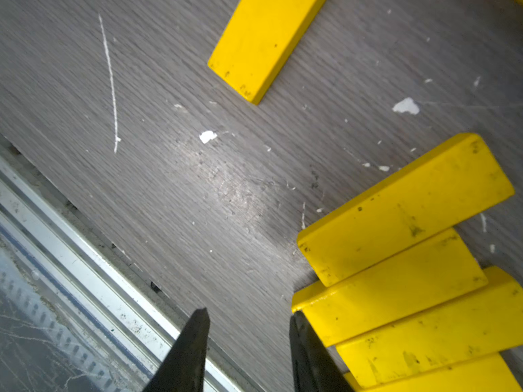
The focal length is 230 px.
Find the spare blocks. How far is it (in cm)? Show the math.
Location: (396, 288)
Edge pixels: (377, 264), (400, 319)
Size in pixels = √((400 - 377)² + (319 - 264)²) = 60 px
True size ≈ 3.0 cm
Depth = focal length · true size / size in pixels = 230 · 3.0 / 60 = 11.5 cm
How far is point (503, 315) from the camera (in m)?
0.103
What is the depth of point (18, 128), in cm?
18.4
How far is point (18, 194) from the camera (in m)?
0.202
